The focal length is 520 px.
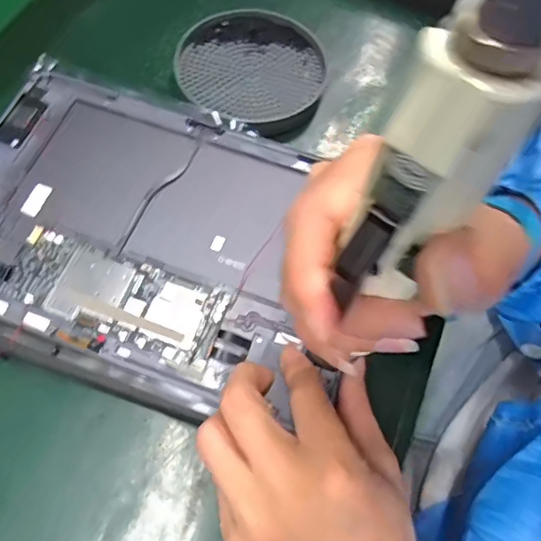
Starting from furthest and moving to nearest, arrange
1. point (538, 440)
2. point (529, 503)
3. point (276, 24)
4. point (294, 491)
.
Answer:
1. point (276, 24)
2. point (538, 440)
3. point (529, 503)
4. point (294, 491)

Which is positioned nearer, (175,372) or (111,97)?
(175,372)

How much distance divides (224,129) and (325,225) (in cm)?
19.6

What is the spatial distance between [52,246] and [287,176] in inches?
5.98

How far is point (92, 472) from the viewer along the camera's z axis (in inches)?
25.36

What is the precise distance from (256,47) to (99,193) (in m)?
0.180

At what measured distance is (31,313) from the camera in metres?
0.282

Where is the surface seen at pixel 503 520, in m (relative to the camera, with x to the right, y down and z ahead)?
(0.112, 0.120, 0.272)

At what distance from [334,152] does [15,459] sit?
1.660ft

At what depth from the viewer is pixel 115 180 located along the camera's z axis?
324 millimetres

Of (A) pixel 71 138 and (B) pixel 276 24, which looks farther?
(B) pixel 276 24

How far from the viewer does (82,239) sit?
300mm

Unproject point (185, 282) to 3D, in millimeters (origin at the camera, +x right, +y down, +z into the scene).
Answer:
(-49, 7, 299)

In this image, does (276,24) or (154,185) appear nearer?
(154,185)

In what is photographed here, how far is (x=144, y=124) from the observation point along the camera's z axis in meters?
0.336

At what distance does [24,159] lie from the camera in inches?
12.39

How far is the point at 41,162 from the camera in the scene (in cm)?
31.5

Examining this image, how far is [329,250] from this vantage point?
0.540 feet

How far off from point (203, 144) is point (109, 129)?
0.064 m

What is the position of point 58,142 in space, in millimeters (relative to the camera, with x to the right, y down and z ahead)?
(-138, -83, 323)

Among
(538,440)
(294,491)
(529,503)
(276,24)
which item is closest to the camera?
(294,491)

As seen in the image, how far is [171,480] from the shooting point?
11.08 inches

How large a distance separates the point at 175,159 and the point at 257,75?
10.8cm
